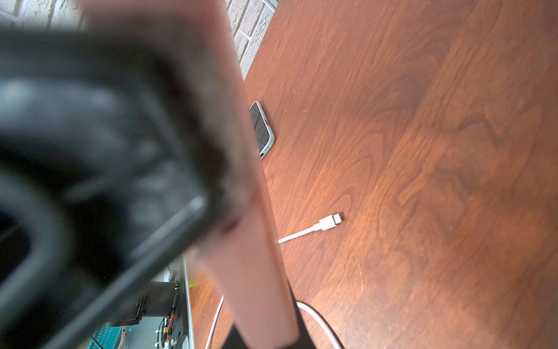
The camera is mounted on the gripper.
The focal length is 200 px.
Q1. How far past the fingertips, in the pointing direction, is the phone @ (264, 133)? Give it in centimeters. Leave out the unit.
A1. 28.9

Q2. In the left-right direction, how far is the phone @ (264, 133) from the fingers? Give it in centimeters. Leave out the unit. Count right as positive.
A2. -1.2

